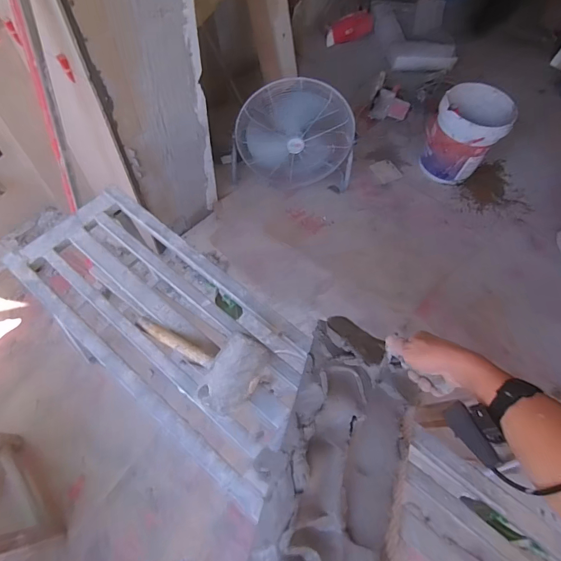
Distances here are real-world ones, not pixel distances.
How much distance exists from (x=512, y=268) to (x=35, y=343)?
72.35 inches

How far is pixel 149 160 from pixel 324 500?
101.2cm

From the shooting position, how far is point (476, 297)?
143.6 cm

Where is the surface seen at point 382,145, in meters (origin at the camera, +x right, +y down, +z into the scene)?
(0.490, -0.659, 1.776)

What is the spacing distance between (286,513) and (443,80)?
6.532 ft

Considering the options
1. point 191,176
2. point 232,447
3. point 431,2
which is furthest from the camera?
point 431,2

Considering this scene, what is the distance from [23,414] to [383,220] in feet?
4.891

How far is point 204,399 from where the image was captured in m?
0.587

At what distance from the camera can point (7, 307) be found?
1297 millimetres

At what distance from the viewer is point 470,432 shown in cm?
43.8

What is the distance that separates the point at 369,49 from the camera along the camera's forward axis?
1960 mm

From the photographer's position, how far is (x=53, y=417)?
3.802ft

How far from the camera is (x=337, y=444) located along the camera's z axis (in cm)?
61.1

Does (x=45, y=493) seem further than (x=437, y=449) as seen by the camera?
Yes

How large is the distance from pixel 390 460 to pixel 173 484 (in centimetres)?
76.7

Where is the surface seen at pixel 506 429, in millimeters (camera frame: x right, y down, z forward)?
(242, 158, 415)

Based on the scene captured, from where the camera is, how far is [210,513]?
1108 millimetres

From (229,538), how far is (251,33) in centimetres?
190.4

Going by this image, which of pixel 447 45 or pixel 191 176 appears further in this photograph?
pixel 447 45

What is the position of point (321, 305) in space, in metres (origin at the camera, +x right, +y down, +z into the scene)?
(0.153, 0.090, 1.406)

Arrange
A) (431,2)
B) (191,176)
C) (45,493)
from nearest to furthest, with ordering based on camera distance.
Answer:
(45,493) → (191,176) → (431,2)

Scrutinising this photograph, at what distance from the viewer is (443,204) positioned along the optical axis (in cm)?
162.7

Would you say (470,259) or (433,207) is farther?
(433,207)
